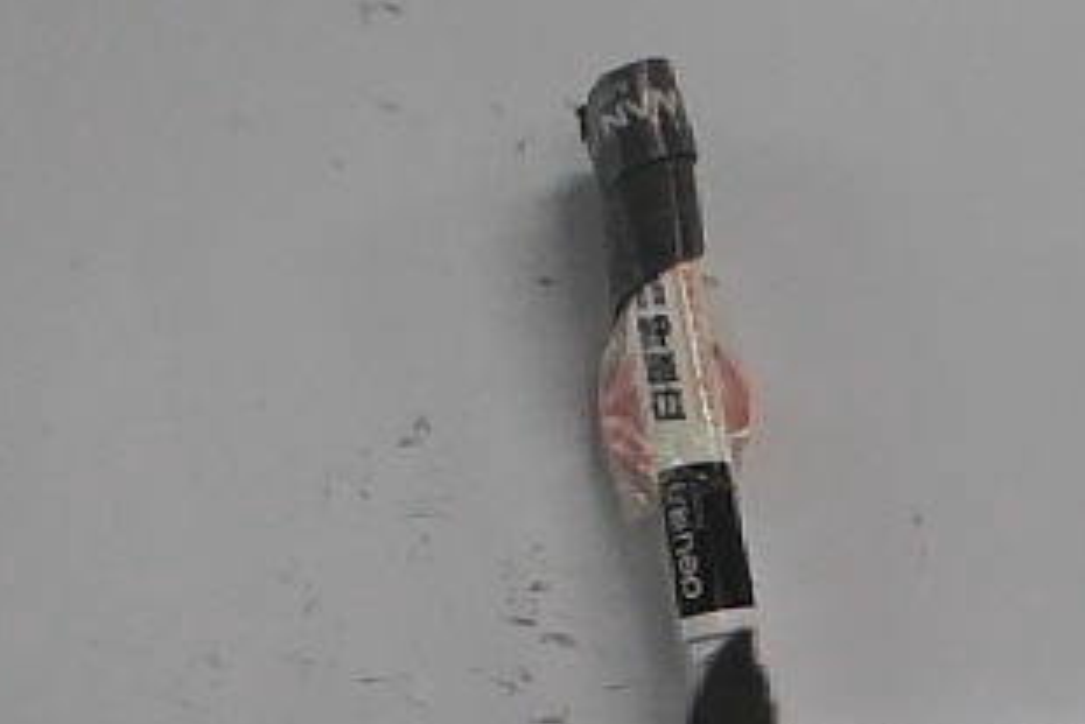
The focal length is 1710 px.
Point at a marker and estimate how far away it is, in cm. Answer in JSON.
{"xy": [673, 396], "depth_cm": 28.8}
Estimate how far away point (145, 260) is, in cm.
35.0
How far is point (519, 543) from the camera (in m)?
0.339
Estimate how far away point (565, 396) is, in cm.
34.5
